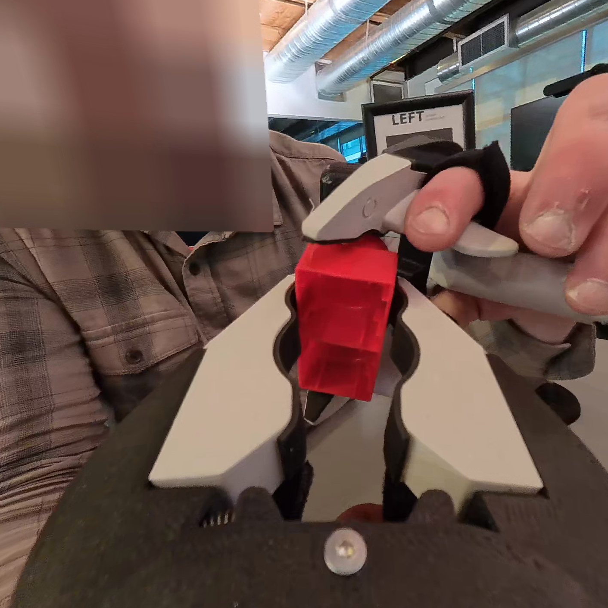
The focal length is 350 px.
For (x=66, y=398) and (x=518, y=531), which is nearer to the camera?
(x=518, y=531)

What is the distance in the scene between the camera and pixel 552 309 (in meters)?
0.134

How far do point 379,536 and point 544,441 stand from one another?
4.1 cm

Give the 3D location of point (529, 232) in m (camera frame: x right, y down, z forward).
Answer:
(0.071, -0.023, 0.101)

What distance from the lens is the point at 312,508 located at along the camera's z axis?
318 mm

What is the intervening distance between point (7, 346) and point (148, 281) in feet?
0.360

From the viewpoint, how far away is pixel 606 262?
99 mm

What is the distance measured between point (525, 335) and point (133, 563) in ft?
0.730

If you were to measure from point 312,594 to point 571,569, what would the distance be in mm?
38

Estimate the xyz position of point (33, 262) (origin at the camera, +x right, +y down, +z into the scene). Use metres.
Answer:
(-0.213, -0.033, 0.310)

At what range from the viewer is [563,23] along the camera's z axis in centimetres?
348.3

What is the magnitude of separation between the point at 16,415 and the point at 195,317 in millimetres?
152

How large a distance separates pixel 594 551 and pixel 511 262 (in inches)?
4.47

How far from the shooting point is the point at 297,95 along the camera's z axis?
4.870 m

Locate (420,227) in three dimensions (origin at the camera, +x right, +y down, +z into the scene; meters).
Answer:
(0.039, -0.025, 0.108)

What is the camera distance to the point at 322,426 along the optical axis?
1.450ft

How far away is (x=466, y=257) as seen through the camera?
0.147 m

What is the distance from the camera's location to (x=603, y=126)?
9.1 cm

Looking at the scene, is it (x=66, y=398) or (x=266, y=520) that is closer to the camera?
(x=266, y=520)

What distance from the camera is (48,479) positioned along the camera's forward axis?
0.262m
